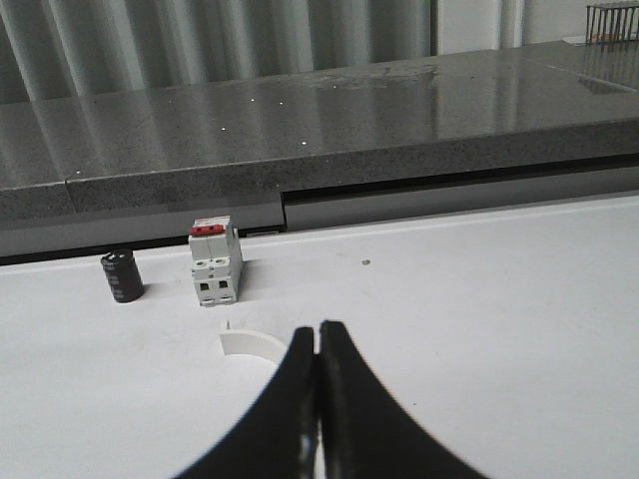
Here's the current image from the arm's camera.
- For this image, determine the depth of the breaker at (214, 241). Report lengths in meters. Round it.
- It's 0.46m away.
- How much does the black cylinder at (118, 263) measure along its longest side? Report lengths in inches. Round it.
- I'd guess 2in.
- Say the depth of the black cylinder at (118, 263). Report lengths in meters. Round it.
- The camera is 0.47m from the black cylinder at (118, 263).
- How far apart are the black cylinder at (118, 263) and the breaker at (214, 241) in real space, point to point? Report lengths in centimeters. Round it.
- I get 10cm.
